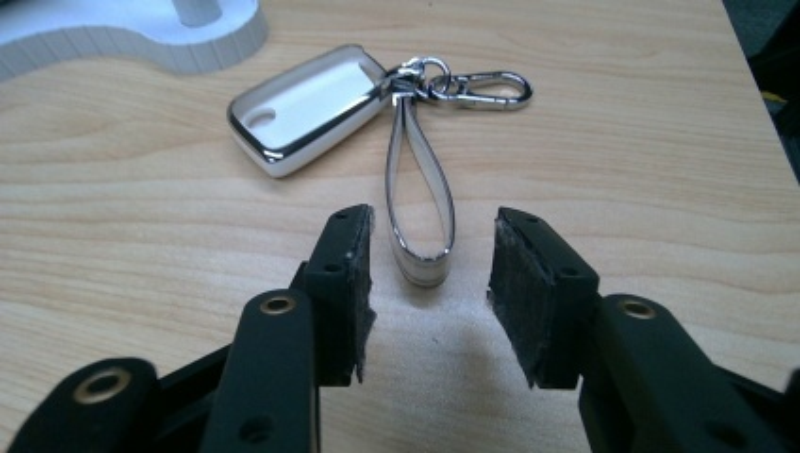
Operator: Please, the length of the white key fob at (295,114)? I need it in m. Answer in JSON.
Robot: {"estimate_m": 0.067}
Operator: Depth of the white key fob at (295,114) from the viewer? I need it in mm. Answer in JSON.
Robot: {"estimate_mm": 158}
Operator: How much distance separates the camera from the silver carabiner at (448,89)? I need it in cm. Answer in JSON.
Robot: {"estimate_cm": 18.1}
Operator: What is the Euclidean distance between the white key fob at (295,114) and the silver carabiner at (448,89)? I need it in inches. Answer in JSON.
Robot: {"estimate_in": 2.7}
